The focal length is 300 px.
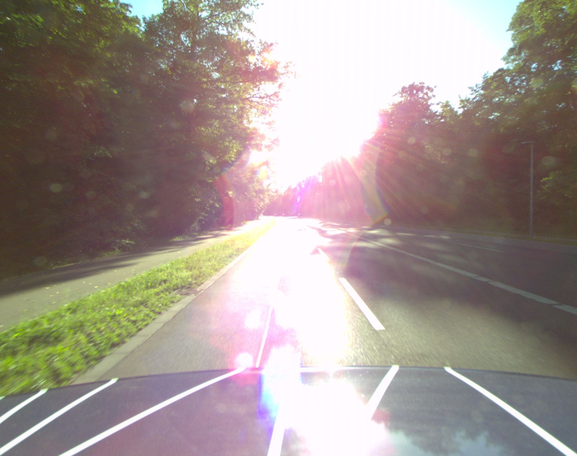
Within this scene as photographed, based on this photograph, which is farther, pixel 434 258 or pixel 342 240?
pixel 342 240

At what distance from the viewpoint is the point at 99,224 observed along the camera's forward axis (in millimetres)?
11641

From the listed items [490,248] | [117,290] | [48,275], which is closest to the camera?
[117,290]

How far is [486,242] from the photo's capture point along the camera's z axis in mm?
13523

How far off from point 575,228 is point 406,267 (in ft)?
48.3

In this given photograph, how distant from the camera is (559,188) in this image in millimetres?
18584

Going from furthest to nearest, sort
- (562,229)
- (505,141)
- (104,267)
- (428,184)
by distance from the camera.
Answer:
(428,184), (505,141), (562,229), (104,267)

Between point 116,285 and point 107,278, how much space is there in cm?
112

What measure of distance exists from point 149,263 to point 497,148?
3632 cm

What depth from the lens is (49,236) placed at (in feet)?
34.0

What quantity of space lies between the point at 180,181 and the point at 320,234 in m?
10.5

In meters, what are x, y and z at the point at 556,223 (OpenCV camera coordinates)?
(17.19, -0.33, 18.87)

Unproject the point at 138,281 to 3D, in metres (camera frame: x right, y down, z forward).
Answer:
(-3.71, 1.31, 7.56)

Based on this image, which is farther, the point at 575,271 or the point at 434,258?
the point at 434,258

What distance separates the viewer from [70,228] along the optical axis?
10481 mm

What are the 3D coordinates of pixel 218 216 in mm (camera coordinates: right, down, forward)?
(-8154, -1330, 35384)

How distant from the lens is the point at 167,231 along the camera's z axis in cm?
1993

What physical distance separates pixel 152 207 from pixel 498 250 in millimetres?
17237

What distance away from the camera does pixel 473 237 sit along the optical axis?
52.6ft

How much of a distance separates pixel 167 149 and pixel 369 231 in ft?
51.2

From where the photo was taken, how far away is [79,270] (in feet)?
30.8

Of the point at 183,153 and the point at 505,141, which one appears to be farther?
the point at 505,141

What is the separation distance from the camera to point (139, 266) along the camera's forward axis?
33.2 ft
